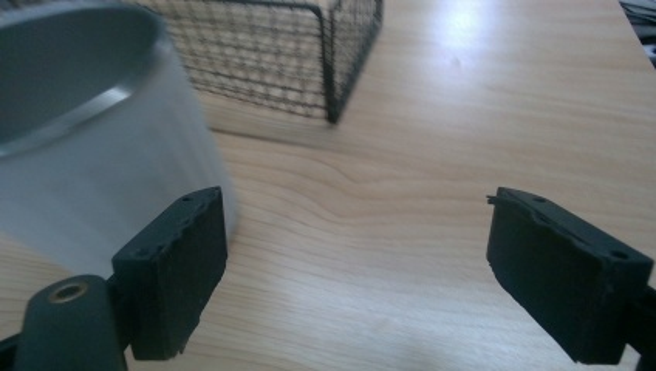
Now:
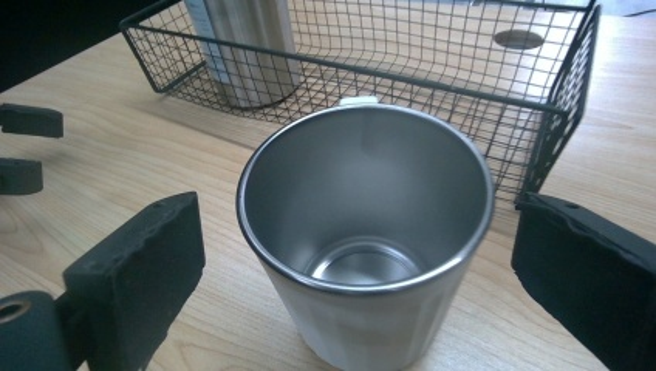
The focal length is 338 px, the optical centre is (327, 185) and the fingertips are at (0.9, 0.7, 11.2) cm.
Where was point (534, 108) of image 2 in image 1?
[291, 7]
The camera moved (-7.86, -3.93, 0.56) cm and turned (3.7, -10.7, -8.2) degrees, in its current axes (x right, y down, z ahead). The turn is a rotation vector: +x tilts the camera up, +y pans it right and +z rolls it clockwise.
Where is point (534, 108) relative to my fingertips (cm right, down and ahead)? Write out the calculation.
In image 1: (291, 7)
Lens distortion: small
Without the rotation = (291, 7) rotated by (-3.7, 10.7, 8.2) degrees = (378, 35)
Disparity in x = 378 - 534 = -156 px
Pixels from centre = 378 - 327 = 51 px
Depth = (focal length × move right - pixels from centre × move ahead) / disparity = (338 × (-7.86) - 51 × 0.56) / (-156) = (-2656.68 - 28.56) / (-156) = -2685.24 / (-156) = 17.2 cm
Right of the camera ≈ 10.7 cm
Down from the camera ≈ -3.9 cm
Offset = (right, down, depth) - fingertips = (10.7, -3.9, 17.2) - (0.9, 0.7, 11.2) = (9.8, -4.6, 6.0) cm
Between the fingers? no
